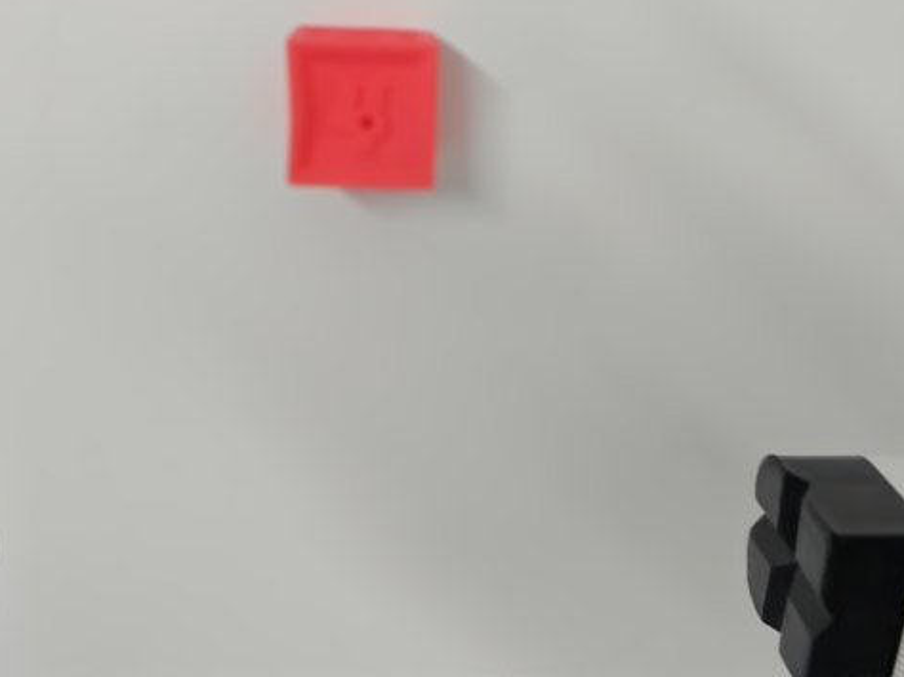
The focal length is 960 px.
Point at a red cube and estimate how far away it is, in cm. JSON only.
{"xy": [365, 84], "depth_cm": 34.7}
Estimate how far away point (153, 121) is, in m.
0.393
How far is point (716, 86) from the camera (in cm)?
39.2
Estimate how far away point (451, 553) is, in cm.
45.0
